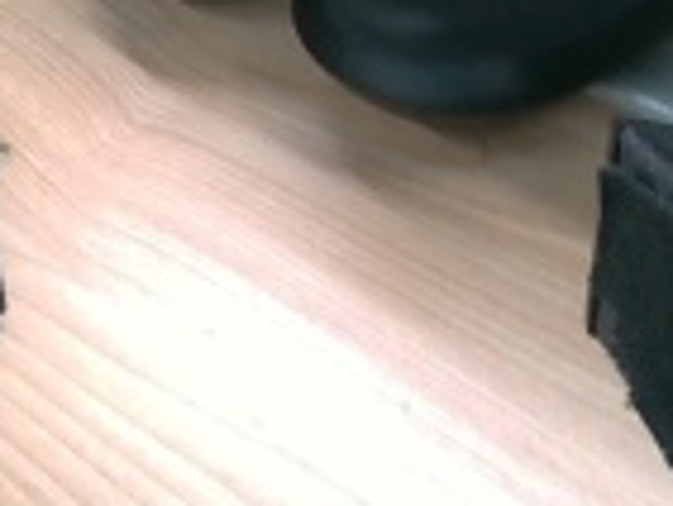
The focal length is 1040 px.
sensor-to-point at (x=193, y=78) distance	30.6 centimetres
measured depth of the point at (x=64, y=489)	24.4 centimetres
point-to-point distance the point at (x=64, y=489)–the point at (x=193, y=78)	12.6 centimetres
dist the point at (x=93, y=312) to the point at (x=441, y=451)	9.4 centimetres
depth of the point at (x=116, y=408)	25.4 centimetres
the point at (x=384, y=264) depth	26.8 centimetres
